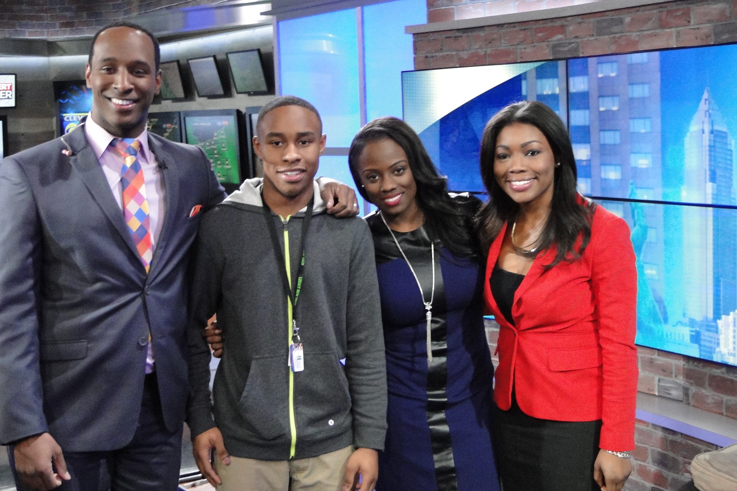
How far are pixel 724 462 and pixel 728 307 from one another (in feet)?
3.60

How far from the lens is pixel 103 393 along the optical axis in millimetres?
1869

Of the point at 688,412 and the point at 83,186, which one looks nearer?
the point at 83,186

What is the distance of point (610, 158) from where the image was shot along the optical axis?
360 cm

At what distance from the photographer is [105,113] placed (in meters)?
1.92

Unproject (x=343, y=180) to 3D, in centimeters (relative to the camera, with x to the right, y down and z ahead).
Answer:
(-20, -52, 569)

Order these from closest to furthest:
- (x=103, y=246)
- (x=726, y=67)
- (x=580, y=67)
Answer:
(x=103, y=246), (x=726, y=67), (x=580, y=67)

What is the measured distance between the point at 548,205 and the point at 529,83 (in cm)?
201

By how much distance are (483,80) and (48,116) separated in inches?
319

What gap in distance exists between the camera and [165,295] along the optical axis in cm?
191

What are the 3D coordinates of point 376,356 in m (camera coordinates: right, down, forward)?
(0.02, 0.30, 1.95)

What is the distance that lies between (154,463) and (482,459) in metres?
0.94

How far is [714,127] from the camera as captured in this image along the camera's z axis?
3.12 metres

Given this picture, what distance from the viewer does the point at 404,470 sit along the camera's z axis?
2.12 m

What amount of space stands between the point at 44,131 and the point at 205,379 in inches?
373

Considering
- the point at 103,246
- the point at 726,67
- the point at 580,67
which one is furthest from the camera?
the point at 580,67

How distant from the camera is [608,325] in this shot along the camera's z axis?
1.91m

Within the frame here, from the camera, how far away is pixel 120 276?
6.06 ft

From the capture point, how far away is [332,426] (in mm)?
1887

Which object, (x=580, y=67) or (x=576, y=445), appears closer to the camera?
(x=576, y=445)

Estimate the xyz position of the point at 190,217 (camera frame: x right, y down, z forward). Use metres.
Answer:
(-0.50, -0.08, 2.00)

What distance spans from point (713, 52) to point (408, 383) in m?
2.10

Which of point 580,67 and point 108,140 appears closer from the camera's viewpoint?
point 108,140
